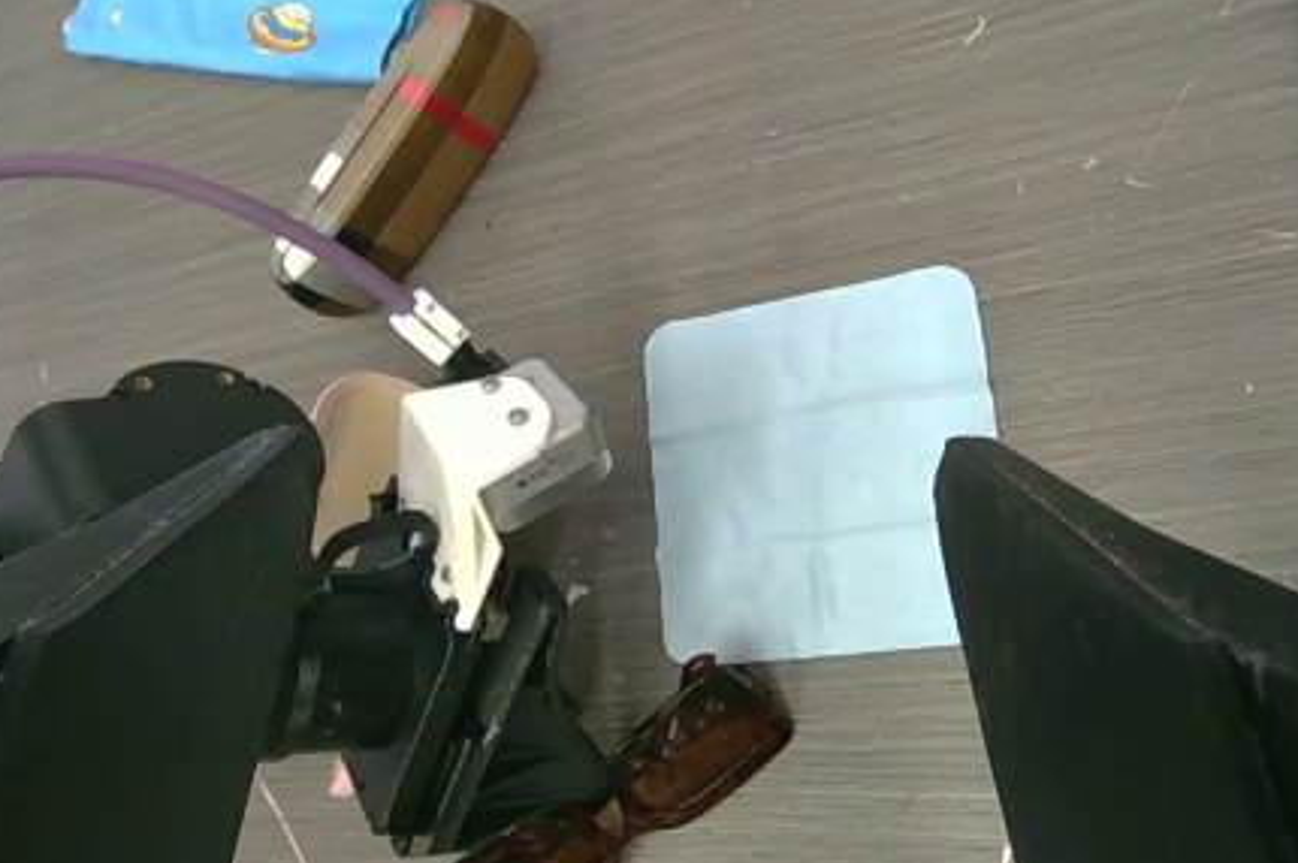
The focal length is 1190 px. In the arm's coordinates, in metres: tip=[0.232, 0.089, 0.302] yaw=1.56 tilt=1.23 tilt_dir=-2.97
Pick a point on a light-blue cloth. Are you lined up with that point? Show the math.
Light-blue cloth: pixel (807, 411)
Where the gripper would land if it went straight down: (1024, 608)
Gap right in the picture ≈ -0.073 m
Gap up in the picture ≈ 0.075 m
Picture right, in the arm's axes = (cos(yaw), sin(yaw)) = (cos(1.56), sin(1.56)) = (0.011, 1.000)
Picture up, in the arm's axes = (-sin(yaw), cos(yaw)) = (-1.000, 0.011)
Move = gap right · picture right + gap up · picture up = -0.073 · (0.011, 1.000) + 0.075 · (-1.000, 0.011) = (-0.076, -0.072) m
New position = tip + move = (0.232, 0.089) + (-0.076, -0.072) = (0.156, 0.017) m
Distance to move = √((-0.076)² + (-0.072)²) = 0.105 m
Lined up (within 0.02 m)? 0.105 ≥ 0.02, so no
